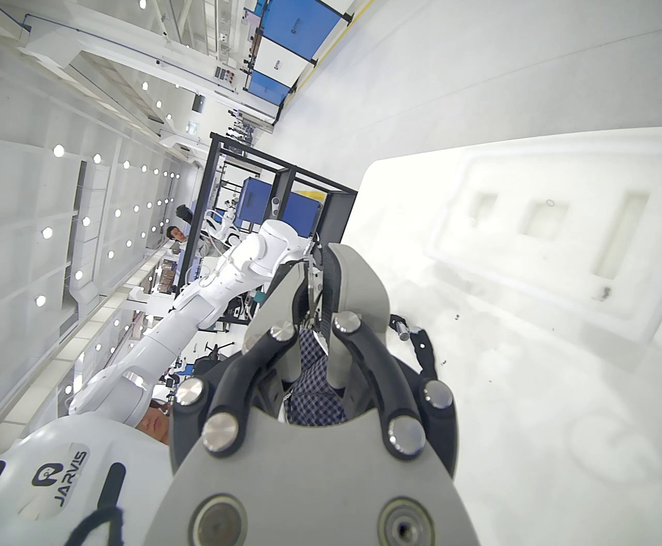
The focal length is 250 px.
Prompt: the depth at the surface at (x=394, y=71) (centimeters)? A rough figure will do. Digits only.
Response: 195

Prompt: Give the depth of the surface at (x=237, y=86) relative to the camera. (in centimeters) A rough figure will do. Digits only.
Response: 475

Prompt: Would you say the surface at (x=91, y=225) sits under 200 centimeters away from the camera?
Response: no

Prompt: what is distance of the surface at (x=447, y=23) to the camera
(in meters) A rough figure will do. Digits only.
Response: 1.51

